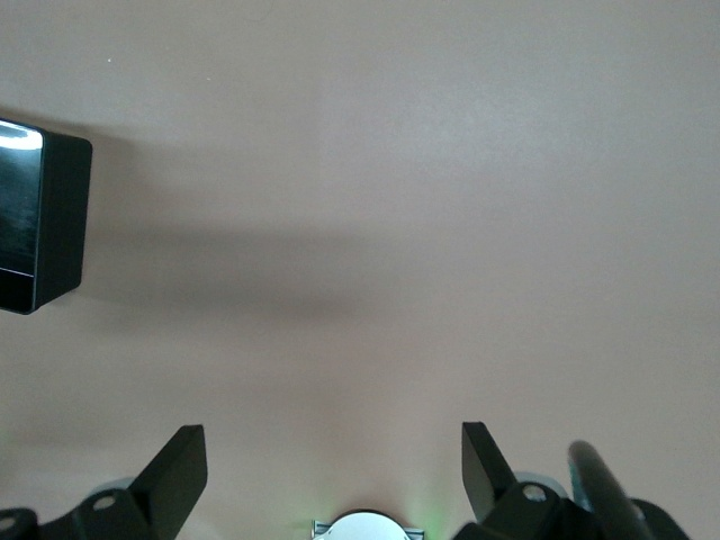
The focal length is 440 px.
Operator: What's the range from the camera to pixel <20, 244>? (Unit: centimetres) No need to be exact. Just the number.
Robot: 63
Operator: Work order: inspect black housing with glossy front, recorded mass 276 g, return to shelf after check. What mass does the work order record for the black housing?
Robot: The recorded mass is 276 g.
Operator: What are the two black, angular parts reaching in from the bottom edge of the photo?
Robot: Robot gripper fingers
Operator: Depth of the box at <46, 226> from the viewer? (Unit: centimetres) No need to be exact. Just the number.
Robot: 55
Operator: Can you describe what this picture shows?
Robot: A black, box-shaped object with a glossy face sits at the left edge of a plain greyish-beige surface, with black gripper fingers and a white rounded part at the bottom.
Operator: What's the distance between the box at <46, 226> and pixel <531, 348>? (Unit: centimetres) No need to be exact. Just the number.
Robot: 68
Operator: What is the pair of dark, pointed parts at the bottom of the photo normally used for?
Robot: They are used for grasping and holding objects.
